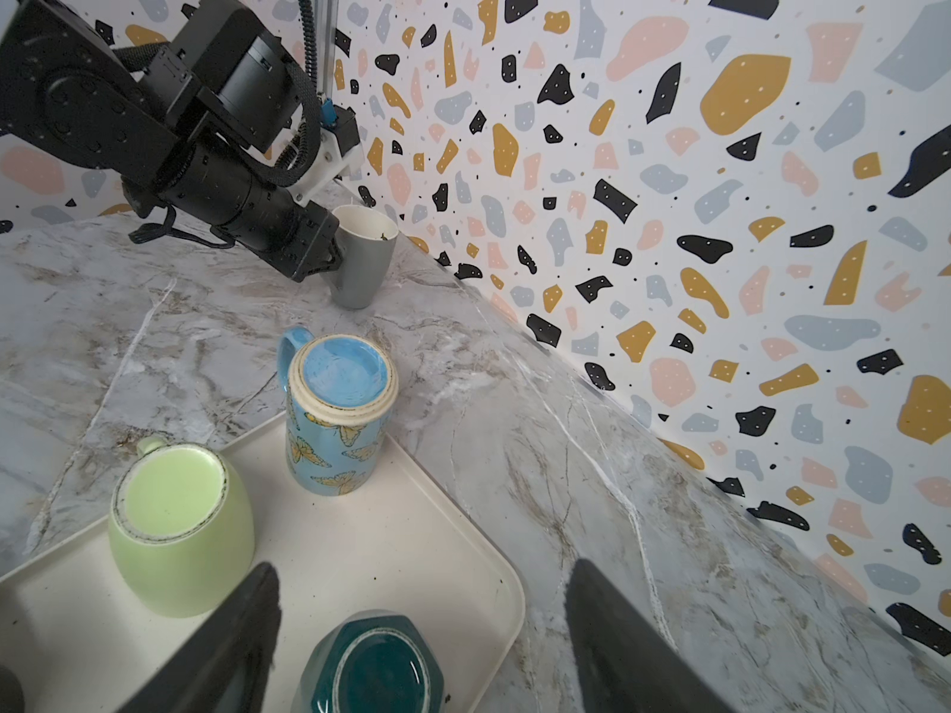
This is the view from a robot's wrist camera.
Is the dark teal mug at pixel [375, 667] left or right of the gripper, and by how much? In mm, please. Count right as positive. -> -22
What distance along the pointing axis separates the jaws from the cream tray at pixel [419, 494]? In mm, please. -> 222
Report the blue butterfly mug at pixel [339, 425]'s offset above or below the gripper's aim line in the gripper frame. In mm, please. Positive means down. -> 83
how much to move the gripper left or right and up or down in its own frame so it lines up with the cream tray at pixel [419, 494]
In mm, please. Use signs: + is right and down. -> [-2, 196]
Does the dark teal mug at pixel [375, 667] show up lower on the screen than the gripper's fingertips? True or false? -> True.
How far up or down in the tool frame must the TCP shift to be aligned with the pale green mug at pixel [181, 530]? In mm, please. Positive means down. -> 93
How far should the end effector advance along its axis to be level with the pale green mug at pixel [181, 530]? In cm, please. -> 9.5
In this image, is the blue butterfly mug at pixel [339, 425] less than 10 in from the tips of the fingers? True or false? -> True.
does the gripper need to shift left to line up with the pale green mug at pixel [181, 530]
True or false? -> True.
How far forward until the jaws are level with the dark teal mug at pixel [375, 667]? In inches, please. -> 1.9
